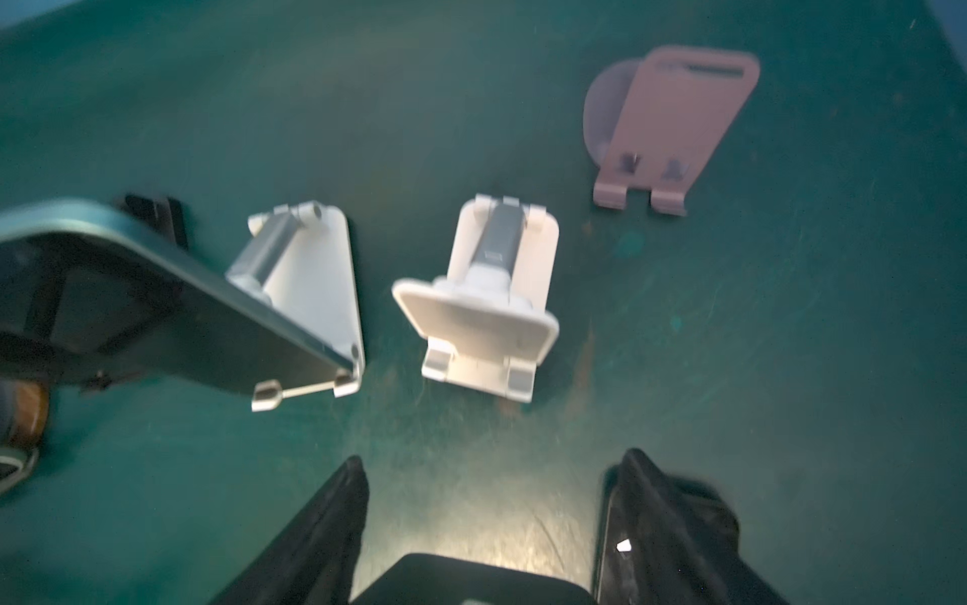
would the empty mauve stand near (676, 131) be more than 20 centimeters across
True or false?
False.
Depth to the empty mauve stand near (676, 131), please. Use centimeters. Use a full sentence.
The depth of the empty mauve stand near (676, 131) is 18.6 centimeters.
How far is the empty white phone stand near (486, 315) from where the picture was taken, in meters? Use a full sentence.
The empty white phone stand near (486, 315) lies at roughly 0.132 meters from the camera.
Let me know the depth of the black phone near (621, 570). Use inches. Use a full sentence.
The camera is separated from the black phone near (621, 570) by 7.7 inches.
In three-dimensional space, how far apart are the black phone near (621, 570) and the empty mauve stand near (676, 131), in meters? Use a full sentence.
The segment joining the black phone near (621, 570) and the empty mauve stand near (676, 131) has a length of 0.233 meters.
